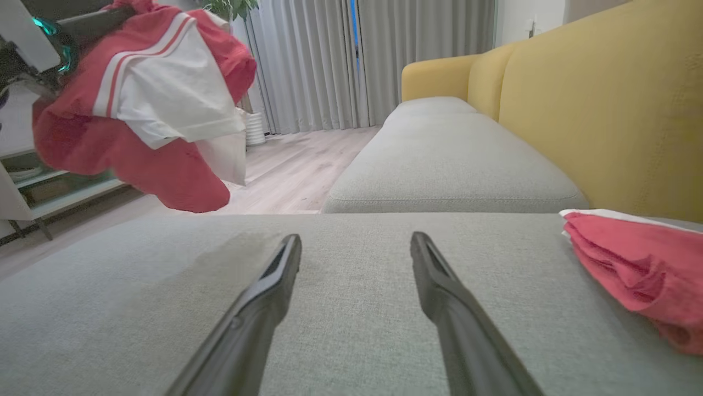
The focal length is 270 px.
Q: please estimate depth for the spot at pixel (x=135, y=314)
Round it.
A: about 27 centimeters
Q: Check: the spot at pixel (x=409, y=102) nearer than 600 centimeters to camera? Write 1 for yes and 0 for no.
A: 1
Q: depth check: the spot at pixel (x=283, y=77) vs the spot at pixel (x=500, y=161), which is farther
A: the spot at pixel (x=283, y=77)
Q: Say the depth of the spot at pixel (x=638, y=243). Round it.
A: about 21 centimeters
